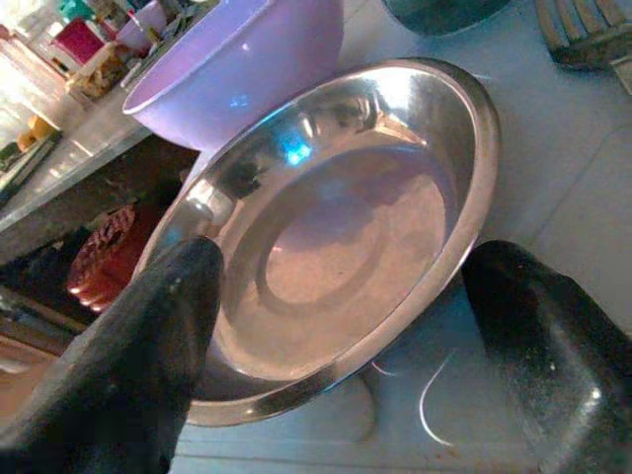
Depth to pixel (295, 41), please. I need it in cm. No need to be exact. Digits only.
18

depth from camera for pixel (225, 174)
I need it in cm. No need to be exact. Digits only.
19

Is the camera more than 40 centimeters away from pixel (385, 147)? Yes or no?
No

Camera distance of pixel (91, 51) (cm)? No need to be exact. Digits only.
103

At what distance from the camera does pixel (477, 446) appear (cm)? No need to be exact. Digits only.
8

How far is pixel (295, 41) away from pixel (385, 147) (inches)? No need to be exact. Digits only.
3

